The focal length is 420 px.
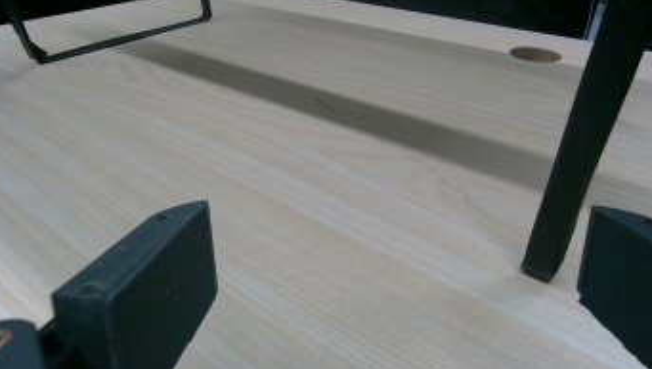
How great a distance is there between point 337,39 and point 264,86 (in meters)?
0.120

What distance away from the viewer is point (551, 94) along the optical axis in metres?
0.246

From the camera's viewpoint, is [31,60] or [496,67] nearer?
[496,67]

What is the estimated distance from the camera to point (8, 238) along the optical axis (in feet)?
0.525

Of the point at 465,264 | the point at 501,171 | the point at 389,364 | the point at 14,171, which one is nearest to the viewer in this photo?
the point at 389,364

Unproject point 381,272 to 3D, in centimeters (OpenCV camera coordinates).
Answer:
(1.8, 2.9, 13.3)

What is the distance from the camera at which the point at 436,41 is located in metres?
0.350

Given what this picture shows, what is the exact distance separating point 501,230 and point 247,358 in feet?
0.317

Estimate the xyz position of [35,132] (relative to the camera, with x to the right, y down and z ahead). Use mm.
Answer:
(-156, -28, 236)

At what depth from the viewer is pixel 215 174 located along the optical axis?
0.619 feet

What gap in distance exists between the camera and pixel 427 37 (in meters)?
0.361

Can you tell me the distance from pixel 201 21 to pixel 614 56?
42.2 cm

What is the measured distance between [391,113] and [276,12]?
29.5 centimetres

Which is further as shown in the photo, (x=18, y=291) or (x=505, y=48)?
(x=505, y=48)

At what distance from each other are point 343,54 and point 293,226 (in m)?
0.212

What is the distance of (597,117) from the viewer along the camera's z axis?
92 mm

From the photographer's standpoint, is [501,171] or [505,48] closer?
[501,171]

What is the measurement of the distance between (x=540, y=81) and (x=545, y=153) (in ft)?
0.328

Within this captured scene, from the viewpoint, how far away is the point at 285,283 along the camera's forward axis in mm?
132

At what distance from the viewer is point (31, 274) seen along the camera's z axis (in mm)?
143

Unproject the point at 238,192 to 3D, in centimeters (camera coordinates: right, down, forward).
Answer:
(-3.6, 0.3, 17.6)

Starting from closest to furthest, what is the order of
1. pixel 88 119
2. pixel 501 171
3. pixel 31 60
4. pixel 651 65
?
pixel 501 171 → pixel 88 119 → pixel 651 65 → pixel 31 60

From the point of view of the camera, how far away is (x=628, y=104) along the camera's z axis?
231 millimetres
